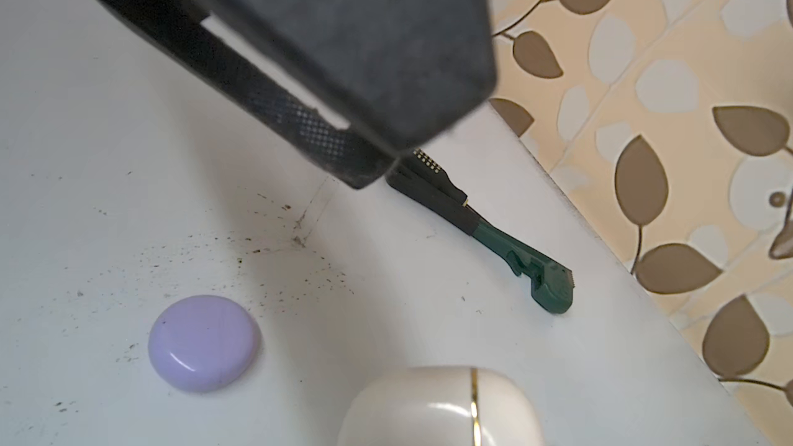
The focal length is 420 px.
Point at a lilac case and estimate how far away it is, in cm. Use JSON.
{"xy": [204, 342], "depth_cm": 21.0}
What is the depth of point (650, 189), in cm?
58.1
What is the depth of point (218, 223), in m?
0.28
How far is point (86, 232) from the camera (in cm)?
23.4
